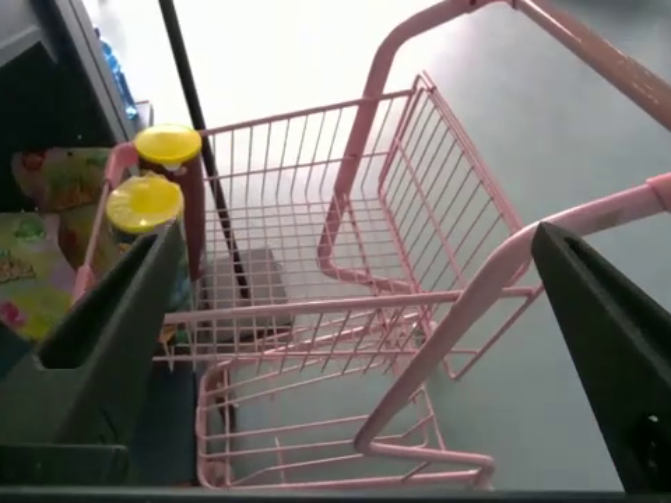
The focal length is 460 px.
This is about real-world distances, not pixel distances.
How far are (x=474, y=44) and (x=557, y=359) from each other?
1.86 metres

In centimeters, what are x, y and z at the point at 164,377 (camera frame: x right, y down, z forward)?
(-39.0, 28.8, 102.2)

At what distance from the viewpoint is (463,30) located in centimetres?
258.7

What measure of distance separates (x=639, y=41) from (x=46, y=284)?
304.0 cm

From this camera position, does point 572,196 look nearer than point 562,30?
No

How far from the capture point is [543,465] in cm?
109.6

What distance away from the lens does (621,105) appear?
6.932 feet

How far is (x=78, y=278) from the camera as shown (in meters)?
0.47

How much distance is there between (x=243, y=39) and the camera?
2480 mm

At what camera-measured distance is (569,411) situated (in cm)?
117.7

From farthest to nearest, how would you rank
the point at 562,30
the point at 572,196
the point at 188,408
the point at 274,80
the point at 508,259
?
the point at 274,80, the point at 572,196, the point at 188,408, the point at 562,30, the point at 508,259

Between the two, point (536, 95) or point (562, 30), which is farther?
point (536, 95)

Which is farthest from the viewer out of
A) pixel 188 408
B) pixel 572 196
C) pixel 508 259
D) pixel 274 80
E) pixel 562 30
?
pixel 274 80

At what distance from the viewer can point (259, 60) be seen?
2341 mm

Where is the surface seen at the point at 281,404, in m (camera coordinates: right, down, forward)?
(-0.137, 0.380, 1.130)

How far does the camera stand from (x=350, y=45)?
247.6 centimetres

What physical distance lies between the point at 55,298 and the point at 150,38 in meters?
2.25

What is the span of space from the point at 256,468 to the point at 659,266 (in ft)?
4.60

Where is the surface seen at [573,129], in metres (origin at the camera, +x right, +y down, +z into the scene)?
(1.016, -0.524, 1.999)

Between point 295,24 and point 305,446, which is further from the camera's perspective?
point 295,24

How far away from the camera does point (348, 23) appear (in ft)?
8.68

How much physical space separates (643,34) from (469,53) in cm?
103.0

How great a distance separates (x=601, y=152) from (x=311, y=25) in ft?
5.43
